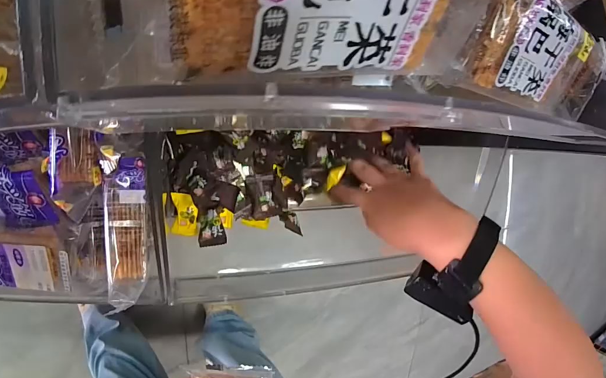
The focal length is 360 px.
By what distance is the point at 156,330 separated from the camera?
931 millimetres

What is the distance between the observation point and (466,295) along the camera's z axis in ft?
0.862

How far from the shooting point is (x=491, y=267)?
25.2cm

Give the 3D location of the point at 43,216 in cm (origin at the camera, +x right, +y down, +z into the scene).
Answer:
(-17.6, 1.9, 20.0)

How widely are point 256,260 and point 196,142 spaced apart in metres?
0.670

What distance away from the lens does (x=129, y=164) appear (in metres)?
0.203

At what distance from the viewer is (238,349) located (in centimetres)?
73.5

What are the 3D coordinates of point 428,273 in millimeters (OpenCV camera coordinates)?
(112, 72, 299)

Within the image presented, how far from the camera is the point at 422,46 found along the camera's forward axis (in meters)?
0.102

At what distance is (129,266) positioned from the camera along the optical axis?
210 mm

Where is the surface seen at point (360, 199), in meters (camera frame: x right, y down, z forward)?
(0.060, 0.011, 0.374)

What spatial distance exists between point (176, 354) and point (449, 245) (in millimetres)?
935

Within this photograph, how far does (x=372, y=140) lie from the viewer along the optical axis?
40.3 centimetres

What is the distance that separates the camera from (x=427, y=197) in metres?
0.323
